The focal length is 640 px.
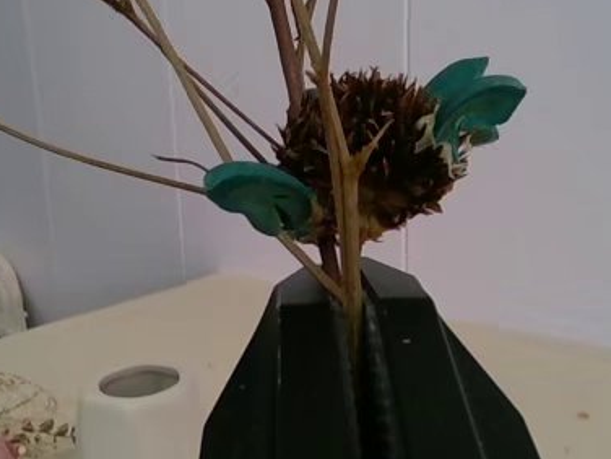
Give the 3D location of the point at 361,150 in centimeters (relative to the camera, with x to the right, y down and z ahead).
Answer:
(0.8, -1.1, 9.1)

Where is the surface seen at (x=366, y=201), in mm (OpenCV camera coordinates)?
(9, -4, 93)

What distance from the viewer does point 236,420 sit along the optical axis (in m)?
0.066

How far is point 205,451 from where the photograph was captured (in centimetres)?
6.3

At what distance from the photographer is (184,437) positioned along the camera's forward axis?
232mm

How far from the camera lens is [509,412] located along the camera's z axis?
0.218ft

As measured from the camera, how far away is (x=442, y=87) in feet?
0.317

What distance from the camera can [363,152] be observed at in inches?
3.55

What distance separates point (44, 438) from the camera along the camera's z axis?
44.0 centimetres

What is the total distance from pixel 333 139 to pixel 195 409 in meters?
0.177

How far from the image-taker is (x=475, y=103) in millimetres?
94

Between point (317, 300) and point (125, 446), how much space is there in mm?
171

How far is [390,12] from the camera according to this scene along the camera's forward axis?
2.243ft

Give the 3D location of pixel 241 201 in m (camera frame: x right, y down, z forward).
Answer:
(-0.009, -0.004, 0.086)
